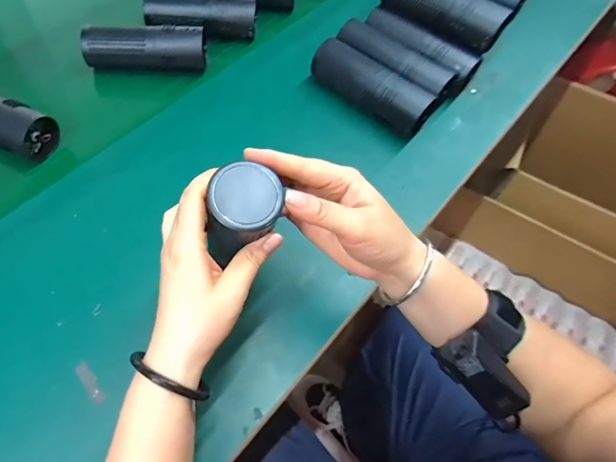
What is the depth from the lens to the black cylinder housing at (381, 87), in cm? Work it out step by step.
Edge pixels: (314, 53), (424, 119)
True span parallel to the image plane ≈ 16.6 cm
Span in the image = √((424 - 314)² + (119 - 53)²) = 128 px
Focal length ≈ 420 px
Depth = focal length · true span / span in the image = 420 · 16.6 / 128 = 54.5 cm
